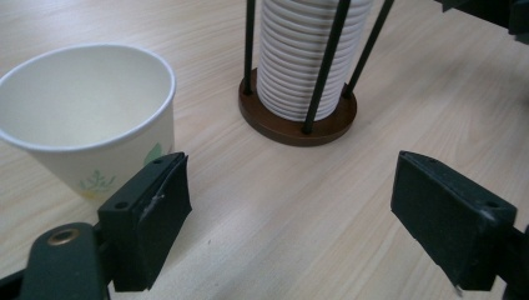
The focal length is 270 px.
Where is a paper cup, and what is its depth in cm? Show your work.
Location: (86, 95)
Endpoints: (87, 45), (87, 199)
Size in the image = 199 − 45 = 154 px
Actual size ≈ 7.9 cm
Depth = focal length × actual size / size in the image = 270 × 7.9 / 154 = 13.9 cm
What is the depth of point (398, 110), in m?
0.265
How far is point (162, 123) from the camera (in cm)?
12.4
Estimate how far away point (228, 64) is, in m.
0.282
